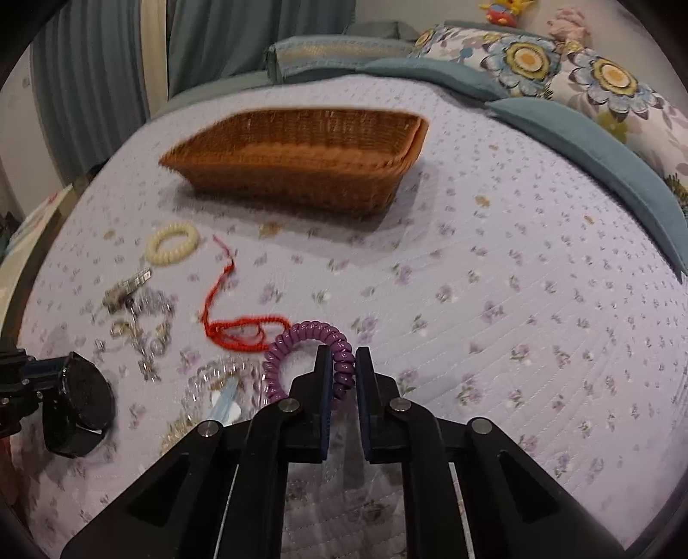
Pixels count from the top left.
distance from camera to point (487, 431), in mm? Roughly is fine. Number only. 61
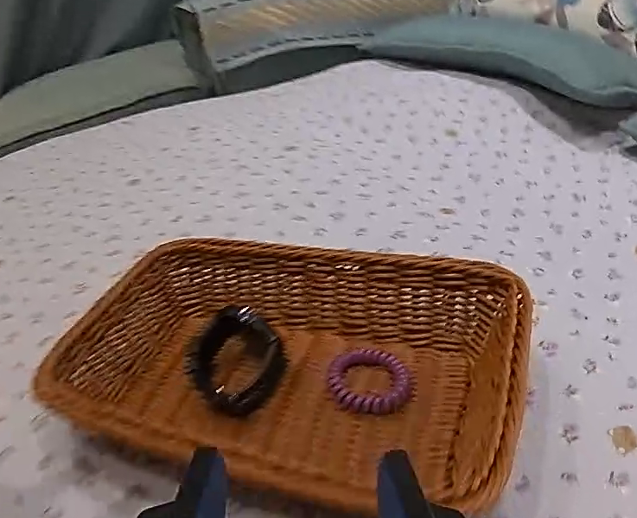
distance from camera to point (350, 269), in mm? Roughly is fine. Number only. 378
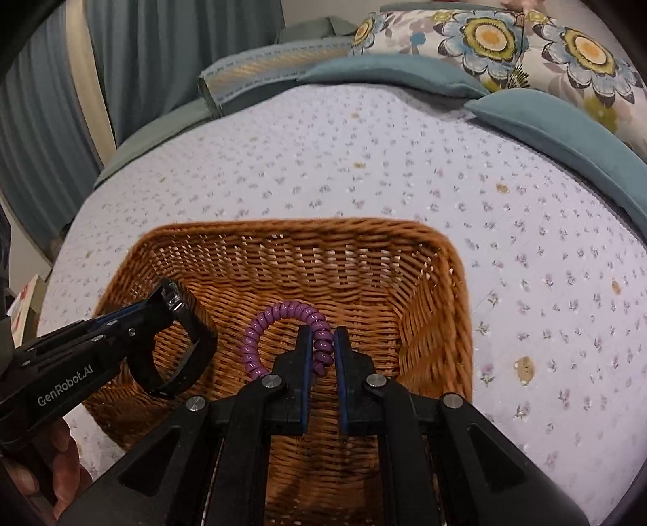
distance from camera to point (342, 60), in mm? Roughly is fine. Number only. 619
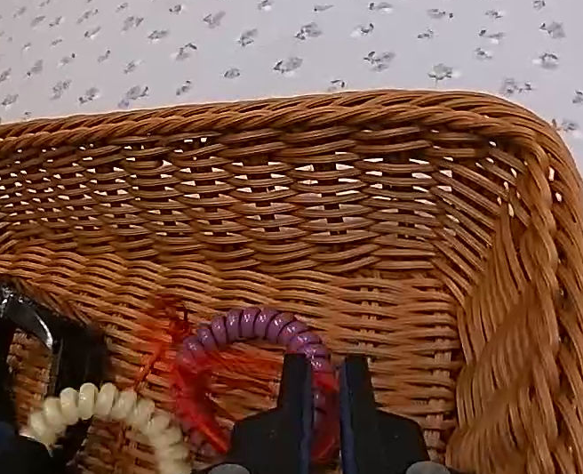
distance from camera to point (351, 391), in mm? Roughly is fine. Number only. 106
